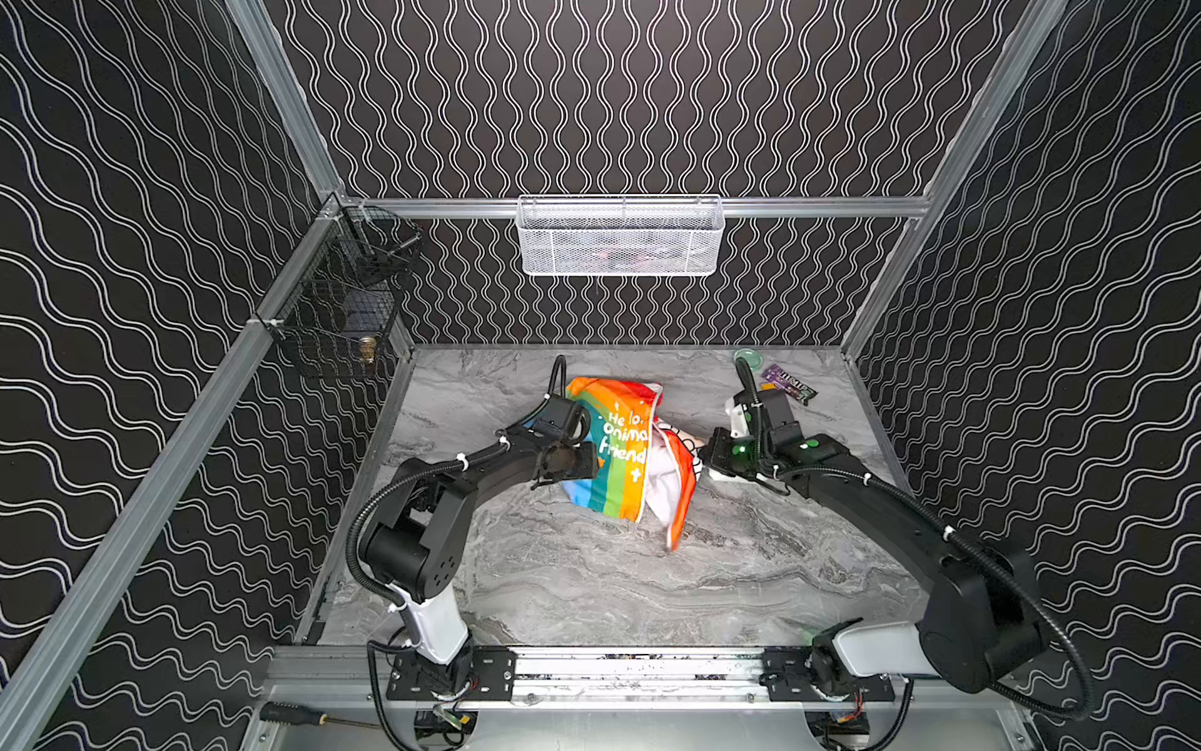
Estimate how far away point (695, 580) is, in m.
0.856
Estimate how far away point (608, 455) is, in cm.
93.9
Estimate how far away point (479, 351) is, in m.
1.214
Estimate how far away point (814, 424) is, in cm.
107.7
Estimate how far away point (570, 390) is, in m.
1.042
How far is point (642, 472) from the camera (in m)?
0.916
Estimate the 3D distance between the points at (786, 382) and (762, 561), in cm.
45.0
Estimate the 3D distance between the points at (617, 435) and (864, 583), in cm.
52.9
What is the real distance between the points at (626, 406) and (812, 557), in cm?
45.9
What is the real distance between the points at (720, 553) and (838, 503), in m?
0.382
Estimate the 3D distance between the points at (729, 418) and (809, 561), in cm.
33.1
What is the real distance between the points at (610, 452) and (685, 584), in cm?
28.1
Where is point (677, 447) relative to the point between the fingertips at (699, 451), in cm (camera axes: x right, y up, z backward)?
-3.9, 0.6, -1.7
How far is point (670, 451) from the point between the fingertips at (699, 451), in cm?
5.5
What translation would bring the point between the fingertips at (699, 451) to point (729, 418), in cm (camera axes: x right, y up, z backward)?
3.8, 6.5, 6.6
